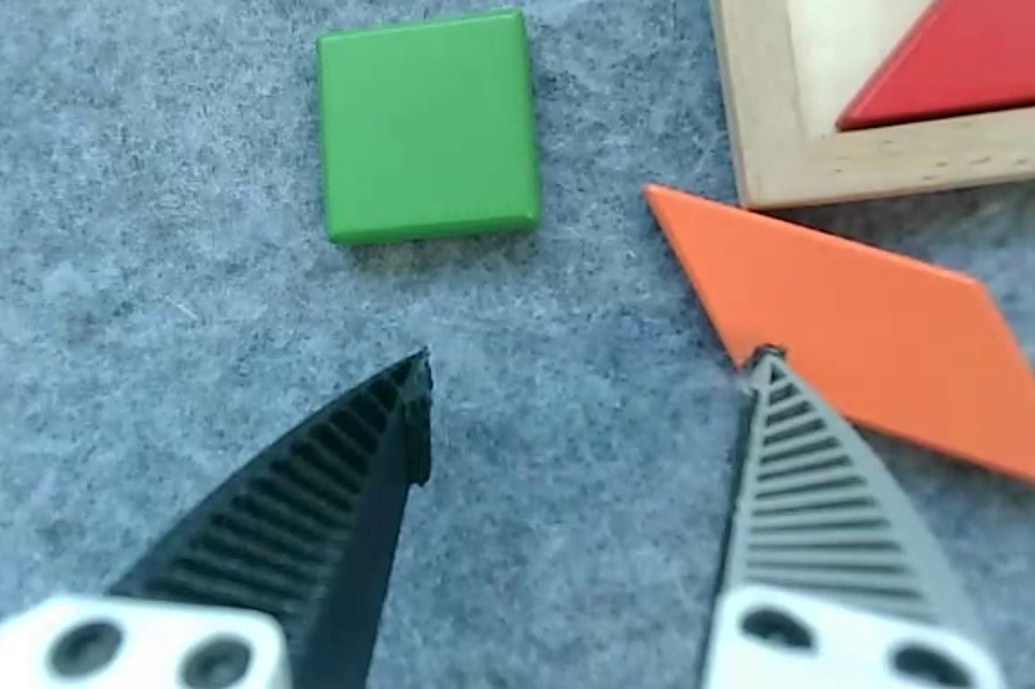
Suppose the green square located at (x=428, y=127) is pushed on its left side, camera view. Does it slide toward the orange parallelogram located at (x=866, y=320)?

Yes

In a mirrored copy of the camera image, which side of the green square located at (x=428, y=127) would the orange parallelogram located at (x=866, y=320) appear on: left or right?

Left

